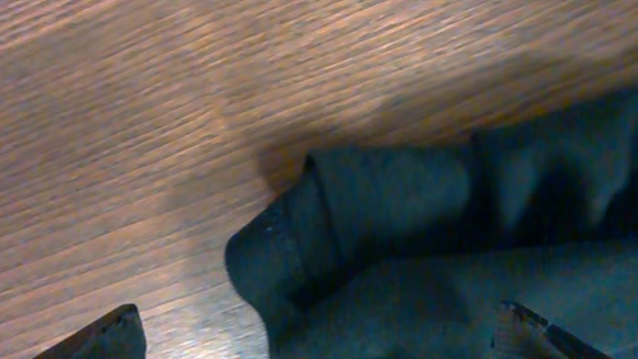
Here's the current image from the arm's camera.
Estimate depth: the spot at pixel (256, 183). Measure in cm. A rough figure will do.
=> 15
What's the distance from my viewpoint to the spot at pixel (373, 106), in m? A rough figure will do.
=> 0.14
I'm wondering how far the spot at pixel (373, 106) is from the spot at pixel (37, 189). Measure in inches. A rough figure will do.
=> 5
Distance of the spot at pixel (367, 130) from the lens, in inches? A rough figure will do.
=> 6
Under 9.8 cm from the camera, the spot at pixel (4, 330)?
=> no
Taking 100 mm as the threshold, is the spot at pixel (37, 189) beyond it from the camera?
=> yes
